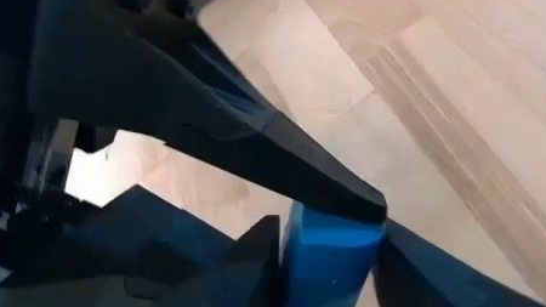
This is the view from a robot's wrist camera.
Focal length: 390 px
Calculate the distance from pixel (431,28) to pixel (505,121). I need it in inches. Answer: About 2.7 in.
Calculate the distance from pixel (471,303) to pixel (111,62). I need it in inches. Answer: About 2.9 in.
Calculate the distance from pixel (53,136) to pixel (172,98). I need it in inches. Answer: About 1.6 in.
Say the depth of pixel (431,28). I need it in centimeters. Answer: That's 21.1 cm.
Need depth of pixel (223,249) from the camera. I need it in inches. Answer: About 4.6 in from the camera.
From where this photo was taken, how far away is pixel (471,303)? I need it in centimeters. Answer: It's about 5.9 cm away.
